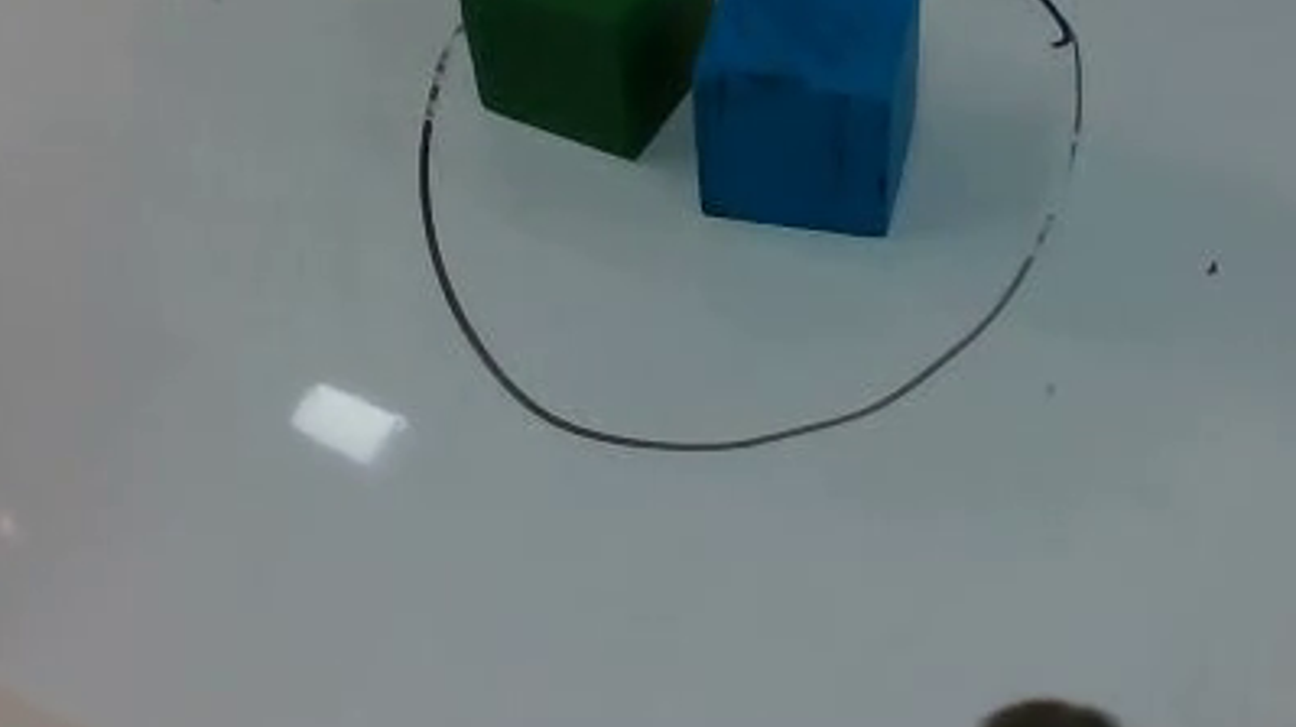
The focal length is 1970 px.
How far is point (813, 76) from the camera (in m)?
0.46
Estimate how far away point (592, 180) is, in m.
0.51
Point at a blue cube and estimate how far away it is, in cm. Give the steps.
Position in the image: (803, 79)
Edges: (693, 79), (912, 103)
Size in pixels = √((912 - 693)² + (103 - 79)²) = 220 px
Actual size ≈ 5.3 cm
Depth = focal length · actual size / size in pixels = 1970 · 5.3 / 220 = 47.5 cm
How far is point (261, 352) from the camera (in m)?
0.48
